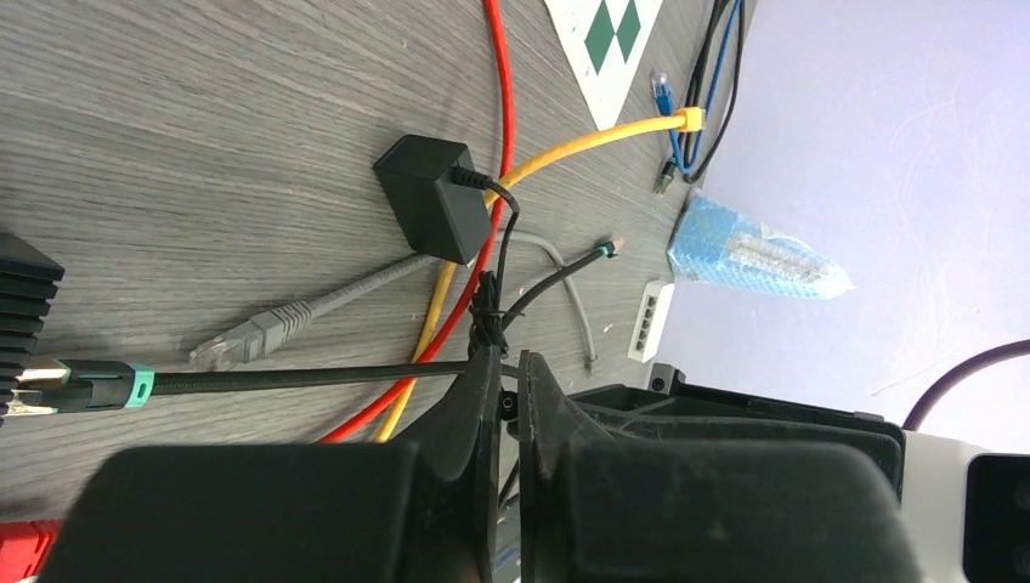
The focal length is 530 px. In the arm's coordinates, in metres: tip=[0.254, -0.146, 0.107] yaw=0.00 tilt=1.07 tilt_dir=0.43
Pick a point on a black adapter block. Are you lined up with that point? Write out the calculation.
Black adapter block: at (434, 213)
Going straight down, the gripper lands at: (278, 276)
Error right in the picture ~ 0.059 m
Error up in the picture ~ 0.012 m
Picture right, in the arm's axes = (cos(yaw), sin(yaw)) = (cos(0.00), sin(0.00)) = (1.000, 0.000)
Picture up, in the arm's axes = (-sin(yaw), cos(yaw)) = (0.000, 1.000)
Move = error right * picture right + error up * picture up = 0.059 * (1.000, 0.000) + 0.012 * (0.000, 1.000) = (0.059, 0.012) m
Target = tip + move = (0.254, -0.146) + (0.059, 0.012) = (0.313, -0.134) m
Distance to move = sqrt(0.059**2 + 0.012**2) = 0.060 m
Lined up (within 0.02 m)? 0.060 >= 0.02, so no
